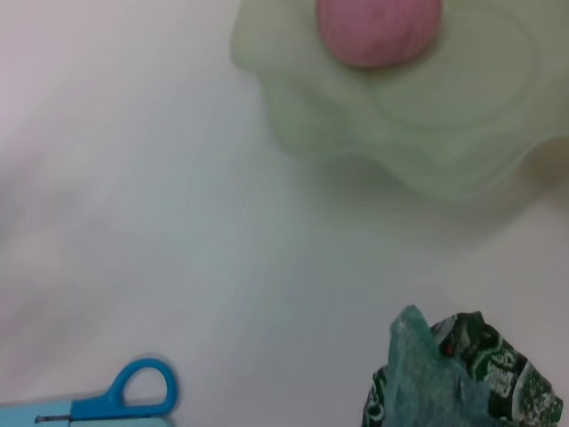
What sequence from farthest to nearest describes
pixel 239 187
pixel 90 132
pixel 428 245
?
1. pixel 90 132
2. pixel 239 187
3. pixel 428 245

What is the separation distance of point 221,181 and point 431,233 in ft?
0.40

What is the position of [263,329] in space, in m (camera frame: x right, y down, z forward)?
(-0.013, 0.056, 0.262)

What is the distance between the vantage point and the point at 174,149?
334mm

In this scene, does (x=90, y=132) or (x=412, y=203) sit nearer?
(x=412, y=203)

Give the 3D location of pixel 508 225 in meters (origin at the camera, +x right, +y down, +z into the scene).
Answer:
(0.101, 0.005, 0.252)

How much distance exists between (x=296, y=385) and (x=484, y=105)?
6.67 inches

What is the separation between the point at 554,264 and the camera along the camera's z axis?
0.779 feet

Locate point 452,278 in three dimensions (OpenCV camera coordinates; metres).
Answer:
(0.074, 0.029, 0.247)

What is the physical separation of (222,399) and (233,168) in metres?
0.13

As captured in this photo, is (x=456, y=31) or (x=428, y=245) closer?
(x=428, y=245)

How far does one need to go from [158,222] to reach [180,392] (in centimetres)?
9.9

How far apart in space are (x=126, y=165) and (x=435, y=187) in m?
0.19

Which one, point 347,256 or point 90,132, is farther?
point 90,132

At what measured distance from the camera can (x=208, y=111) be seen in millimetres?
341

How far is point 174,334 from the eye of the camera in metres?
0.27

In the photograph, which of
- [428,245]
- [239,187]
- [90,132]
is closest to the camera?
[428,245]

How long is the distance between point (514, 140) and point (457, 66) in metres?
0.06

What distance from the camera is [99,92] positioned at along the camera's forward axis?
0.38 metres

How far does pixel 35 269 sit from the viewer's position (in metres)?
0.32

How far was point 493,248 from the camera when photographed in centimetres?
24.9

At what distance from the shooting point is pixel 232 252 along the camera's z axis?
0.943 feet

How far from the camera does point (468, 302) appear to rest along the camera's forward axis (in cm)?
24.0
